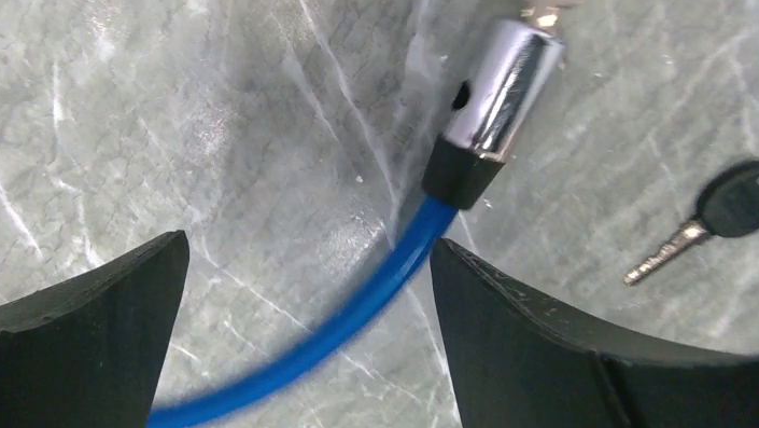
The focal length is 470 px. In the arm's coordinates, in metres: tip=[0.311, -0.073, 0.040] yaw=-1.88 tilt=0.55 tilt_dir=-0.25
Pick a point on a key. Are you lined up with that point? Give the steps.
Key: pixel (740, 204)
Going straight down, the gripper lands at: (316, 207)
Gap right in the image ≈ 0.156 m
Gap up in the image ≈ 0.007 m
Image right, in the arm's axes = (cos(yaw), sin(yaw)) = (cos(-1.88), sin(-1.88)) = (-0.304, -0.953)
Image up, in the arm's axes = (-sin(yaw), cos(yaw)) = (0.953, -0.304)
Move = gap right × image right + gap up × image up = 0.156 × (-0.304, -0.953) + 0.007 × (0.953, -0.304) = (-0.041, -0.151) m
Goal = tip + move = (0.311, -0.073) + (-0.041, -0.151) = (0.270, -0.224) m
Distance to move = √((-0.041)² + (-0.151)²) = 0.156 m
Lined up (within 0.02 m)? 0.156 ≥ 0.02, so no
